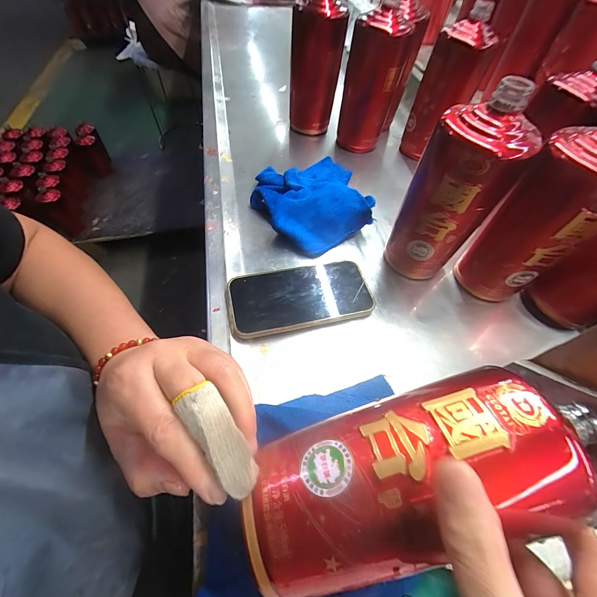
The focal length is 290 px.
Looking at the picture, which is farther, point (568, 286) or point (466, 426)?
point (568, 286)

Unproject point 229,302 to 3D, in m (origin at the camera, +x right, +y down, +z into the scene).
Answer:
(-0.077, 0.004, 0.317)

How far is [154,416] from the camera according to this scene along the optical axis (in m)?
0.150

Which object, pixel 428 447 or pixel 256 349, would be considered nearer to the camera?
pixel 428 447

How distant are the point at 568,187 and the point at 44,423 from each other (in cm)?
41.3

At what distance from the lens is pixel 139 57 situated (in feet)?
3.869

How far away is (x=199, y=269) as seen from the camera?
1.259 m

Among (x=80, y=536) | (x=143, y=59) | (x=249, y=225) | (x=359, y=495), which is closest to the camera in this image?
(x=359, y=495)

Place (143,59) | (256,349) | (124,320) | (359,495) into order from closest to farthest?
1. (359,495)
2. (124,320)
3. (256,349)
4. (143,59)

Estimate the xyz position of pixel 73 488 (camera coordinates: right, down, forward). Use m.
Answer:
(-0.126, 0.106, 0.161)

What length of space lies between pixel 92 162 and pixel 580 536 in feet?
5.351

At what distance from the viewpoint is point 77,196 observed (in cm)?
114.9

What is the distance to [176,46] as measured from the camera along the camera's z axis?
106.5cm

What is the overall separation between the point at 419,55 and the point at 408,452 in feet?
2.638

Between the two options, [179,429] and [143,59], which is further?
[143,59]

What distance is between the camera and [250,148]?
1.252 meters

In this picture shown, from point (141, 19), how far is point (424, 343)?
61.82 inches

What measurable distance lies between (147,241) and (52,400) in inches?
45.73

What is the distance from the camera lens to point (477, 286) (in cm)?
33.5

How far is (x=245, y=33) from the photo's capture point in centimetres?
83.7

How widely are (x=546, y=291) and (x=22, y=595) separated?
0.487 metres

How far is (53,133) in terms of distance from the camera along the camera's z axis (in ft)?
3.625

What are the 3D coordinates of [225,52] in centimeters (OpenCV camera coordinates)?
(-24.9, -83.8, 97.5)
